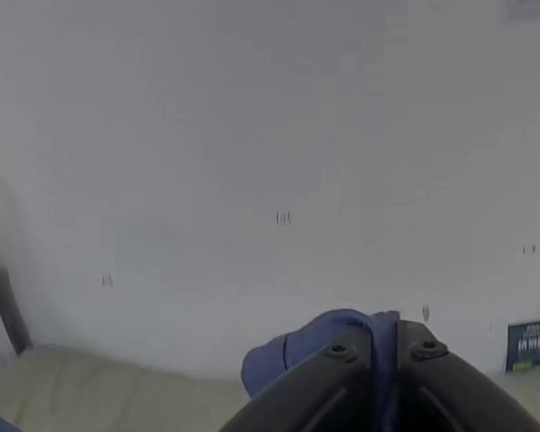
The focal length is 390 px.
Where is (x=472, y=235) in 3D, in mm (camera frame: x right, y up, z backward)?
(487, -59, -864)

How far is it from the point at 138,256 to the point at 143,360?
1.279ft

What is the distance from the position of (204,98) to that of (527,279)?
96.5 cm

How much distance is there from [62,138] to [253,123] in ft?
2.267

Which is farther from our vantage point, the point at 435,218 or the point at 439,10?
the point at 435,218

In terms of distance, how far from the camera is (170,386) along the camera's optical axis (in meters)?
1.134

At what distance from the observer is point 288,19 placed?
34.11 inches

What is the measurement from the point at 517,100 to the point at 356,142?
1.316 ft

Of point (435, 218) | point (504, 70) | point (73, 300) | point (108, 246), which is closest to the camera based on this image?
point (504, 70)

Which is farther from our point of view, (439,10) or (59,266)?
(59,266)

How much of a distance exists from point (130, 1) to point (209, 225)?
2.211ft

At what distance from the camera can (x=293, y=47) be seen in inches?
34.68

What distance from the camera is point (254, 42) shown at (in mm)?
907

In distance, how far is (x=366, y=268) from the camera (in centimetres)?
96.9

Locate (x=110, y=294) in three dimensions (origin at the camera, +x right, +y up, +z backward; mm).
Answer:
(-547, -267, -1270)

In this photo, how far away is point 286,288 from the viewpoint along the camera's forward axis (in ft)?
3.438

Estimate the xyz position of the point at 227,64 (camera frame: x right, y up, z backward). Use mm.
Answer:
(-122, 374, -944)

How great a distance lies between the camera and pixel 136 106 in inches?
41.72

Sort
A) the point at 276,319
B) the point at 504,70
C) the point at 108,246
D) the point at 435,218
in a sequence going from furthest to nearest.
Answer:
the point at 108,246 > the point at 276,319 > the point at 435,218 > the point at 504,70

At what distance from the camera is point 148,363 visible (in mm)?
1286

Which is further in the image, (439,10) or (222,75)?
(222,75)

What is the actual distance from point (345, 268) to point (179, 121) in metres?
0.581

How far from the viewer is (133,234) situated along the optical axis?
1169 mm
